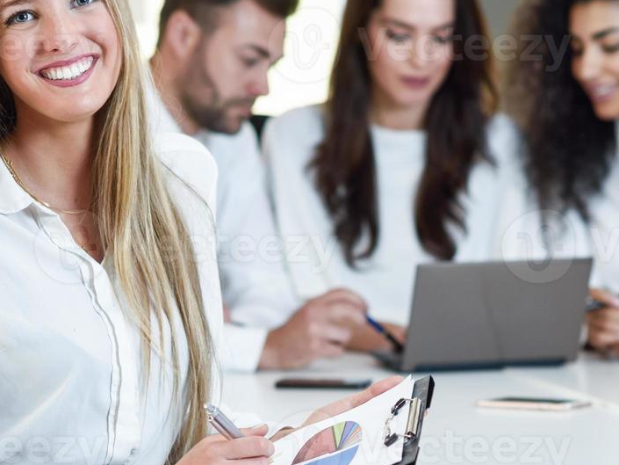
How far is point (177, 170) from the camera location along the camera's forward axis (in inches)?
69.9

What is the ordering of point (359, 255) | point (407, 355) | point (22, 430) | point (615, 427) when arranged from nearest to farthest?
point (22, 430), point (615, 427), point (407, 355), point (359, 255)

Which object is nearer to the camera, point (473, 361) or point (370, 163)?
point (473, 361)

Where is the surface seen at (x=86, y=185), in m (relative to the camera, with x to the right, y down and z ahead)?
(-0.26, -0.05, 1.64)

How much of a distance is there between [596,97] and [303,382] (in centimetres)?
112

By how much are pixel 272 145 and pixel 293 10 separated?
0.34 meters

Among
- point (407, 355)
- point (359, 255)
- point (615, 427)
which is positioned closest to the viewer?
point (615, 427)

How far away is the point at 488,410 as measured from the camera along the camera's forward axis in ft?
6.47

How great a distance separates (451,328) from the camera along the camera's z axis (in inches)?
90.7

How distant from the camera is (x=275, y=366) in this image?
7.97 ft

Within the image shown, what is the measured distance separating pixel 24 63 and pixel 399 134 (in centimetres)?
146

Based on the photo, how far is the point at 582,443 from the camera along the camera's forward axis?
5.48 feet

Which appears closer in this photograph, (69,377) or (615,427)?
(69,377)

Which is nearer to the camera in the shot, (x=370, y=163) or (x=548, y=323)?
(x=548, y=323)

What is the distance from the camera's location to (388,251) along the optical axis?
2.83 metres

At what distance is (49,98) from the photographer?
1546 millimetres

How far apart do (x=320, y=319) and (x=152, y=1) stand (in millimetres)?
4094

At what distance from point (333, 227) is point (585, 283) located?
63cm

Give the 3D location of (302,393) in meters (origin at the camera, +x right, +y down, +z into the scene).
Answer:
(-0.01, 0.25, 2.15)

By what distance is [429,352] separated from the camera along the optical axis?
233 cm

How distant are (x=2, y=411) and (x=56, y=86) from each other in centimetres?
36

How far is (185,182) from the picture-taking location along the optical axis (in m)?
1.76

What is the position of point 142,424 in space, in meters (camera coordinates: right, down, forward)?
(-0.19, 0.21, 1.54)
